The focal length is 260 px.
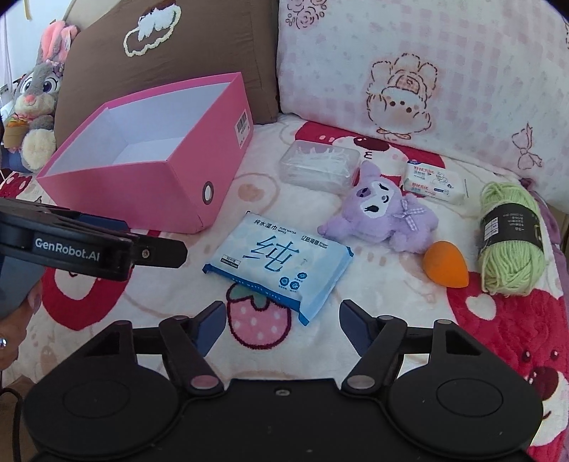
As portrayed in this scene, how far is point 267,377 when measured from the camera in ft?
0.64

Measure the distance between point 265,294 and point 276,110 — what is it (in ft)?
1.07

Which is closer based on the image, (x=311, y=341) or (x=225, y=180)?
(x=311, y=341)

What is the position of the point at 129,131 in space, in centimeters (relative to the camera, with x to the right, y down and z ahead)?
(-29.6, -22.4, 41.9)

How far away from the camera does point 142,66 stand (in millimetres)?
345

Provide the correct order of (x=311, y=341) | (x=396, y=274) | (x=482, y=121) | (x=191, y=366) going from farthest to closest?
(x=482, y=121) → (x=396, y=274) → (x=311, y=341) → (x=191, y=366)

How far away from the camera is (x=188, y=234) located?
30.1 centimetres

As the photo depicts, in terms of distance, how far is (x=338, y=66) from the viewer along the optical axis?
30.3 centimetres

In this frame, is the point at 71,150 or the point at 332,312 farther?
the point at 71,150

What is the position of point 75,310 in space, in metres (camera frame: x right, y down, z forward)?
(-0.254, 0.079, 0.247)

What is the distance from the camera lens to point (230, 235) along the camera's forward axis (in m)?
0.27

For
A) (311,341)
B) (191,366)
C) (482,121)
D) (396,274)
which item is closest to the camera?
(191,366)

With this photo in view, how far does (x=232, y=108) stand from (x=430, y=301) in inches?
12.33

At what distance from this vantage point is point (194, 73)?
1.122 ft

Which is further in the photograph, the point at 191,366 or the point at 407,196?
the point at 407,196

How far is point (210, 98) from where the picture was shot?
1.142ft

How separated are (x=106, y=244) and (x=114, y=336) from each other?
0.05 meters

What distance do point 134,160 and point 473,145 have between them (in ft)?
1.85

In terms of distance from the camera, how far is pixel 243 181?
338mm

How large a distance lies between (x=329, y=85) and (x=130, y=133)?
378mm

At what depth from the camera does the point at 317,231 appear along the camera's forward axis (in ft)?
0.90

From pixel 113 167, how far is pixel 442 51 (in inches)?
16.45

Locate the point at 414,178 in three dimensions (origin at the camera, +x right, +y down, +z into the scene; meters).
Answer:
(0.160, -0.082, 0.283)
